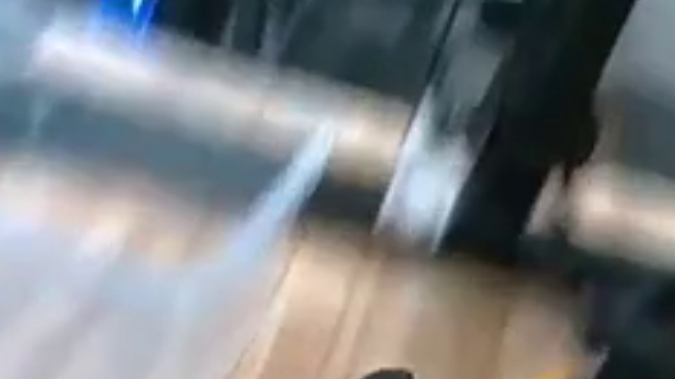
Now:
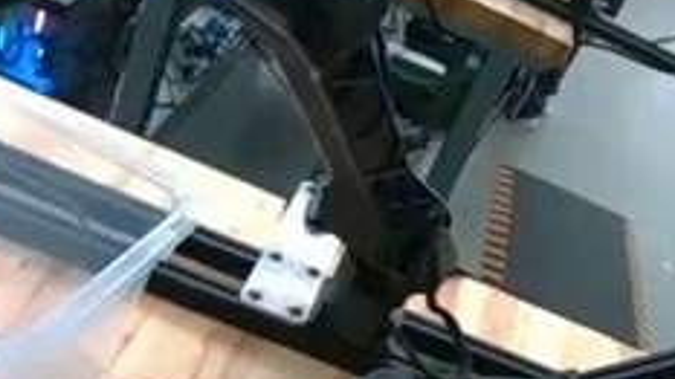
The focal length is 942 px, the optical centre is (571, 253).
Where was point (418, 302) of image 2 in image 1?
[548, 202]
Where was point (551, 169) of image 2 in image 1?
[651, 64]
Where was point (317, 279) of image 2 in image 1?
[449, 191]
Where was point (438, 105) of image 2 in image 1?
[531, 14]
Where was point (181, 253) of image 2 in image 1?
[320, 181]
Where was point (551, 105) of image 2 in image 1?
out of view
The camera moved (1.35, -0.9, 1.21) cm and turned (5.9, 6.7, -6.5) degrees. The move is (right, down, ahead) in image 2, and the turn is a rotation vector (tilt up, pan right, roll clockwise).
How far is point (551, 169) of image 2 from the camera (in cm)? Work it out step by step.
Same point in image 1: (651, 64)
Lens distortion: small
Corrected for the turn = (651, 64) rotated by (-5.9, -6.7, 6.5) degrees = (555, 168)
Shift in x = 555 − 551 = 4 px, too small to triangulate
Estimated depth ≈ 331.6 cm
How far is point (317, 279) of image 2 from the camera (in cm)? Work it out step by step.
Same point in image 1: (449, 191)
Lens distortion: small
Corrected for the turn = (449, 191) rotated by (-5.9, -6.7, 6.5) degrees = (338, 268)
Shift in x = 338 − 317 = 21 px
Pixels from centre = 338 − 571 = -233 px
Depth = (focal length × move right − pixels from centre × move ahead) ÷ shift = (942 × 1.35 − (-233) × 1.21) ÷ 21 = (1271.7 − (-281.93)) ÷ 21 = 1553.63 ÷ 21 = 74.0 cm
